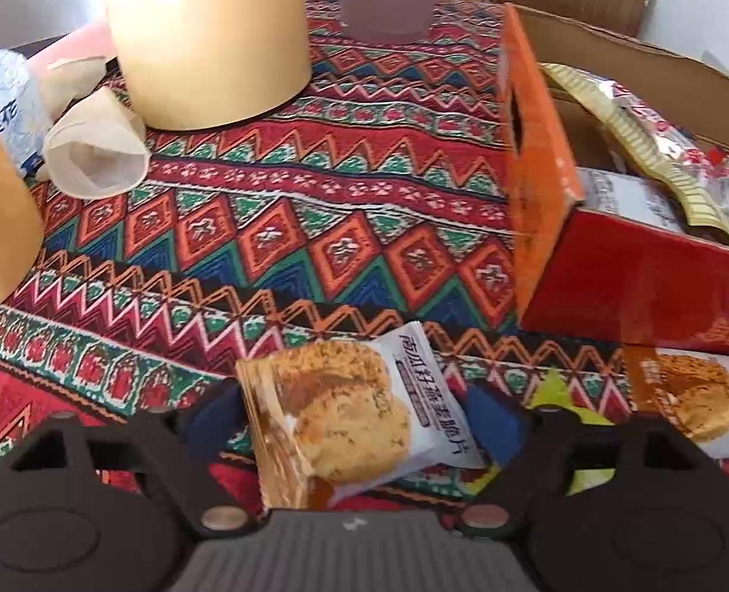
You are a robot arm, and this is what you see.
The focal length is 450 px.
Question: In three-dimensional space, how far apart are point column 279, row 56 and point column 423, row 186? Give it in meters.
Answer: around 0.130 meters

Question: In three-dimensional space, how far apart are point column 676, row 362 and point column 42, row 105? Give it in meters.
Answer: around 0.400 meters

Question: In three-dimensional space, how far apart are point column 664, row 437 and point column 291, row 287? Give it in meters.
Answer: around 0.153 meters

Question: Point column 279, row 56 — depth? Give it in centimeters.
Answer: around 25.3 centimeters

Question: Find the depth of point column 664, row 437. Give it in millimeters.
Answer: around 78 millimeters

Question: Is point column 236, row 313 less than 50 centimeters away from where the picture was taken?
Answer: yes

